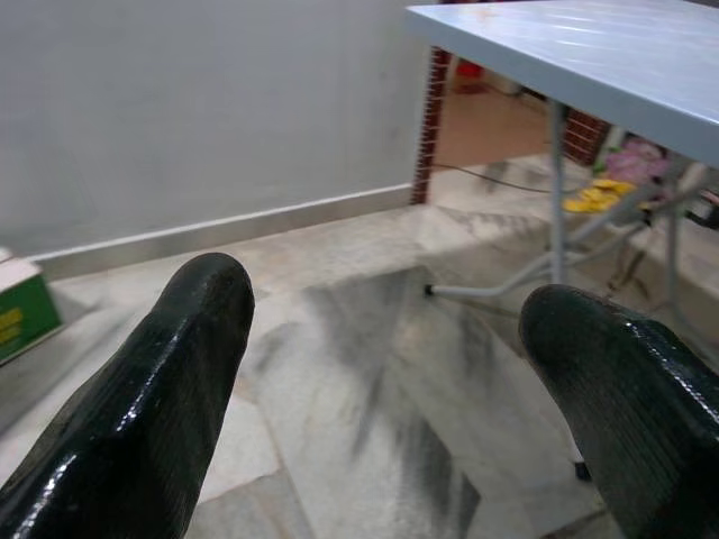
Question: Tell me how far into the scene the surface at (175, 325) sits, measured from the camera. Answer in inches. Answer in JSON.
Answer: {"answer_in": 2.9}

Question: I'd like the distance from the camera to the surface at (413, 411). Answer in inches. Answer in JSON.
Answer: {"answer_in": 40.0}

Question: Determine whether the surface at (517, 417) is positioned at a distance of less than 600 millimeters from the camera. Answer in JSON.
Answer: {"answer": false}

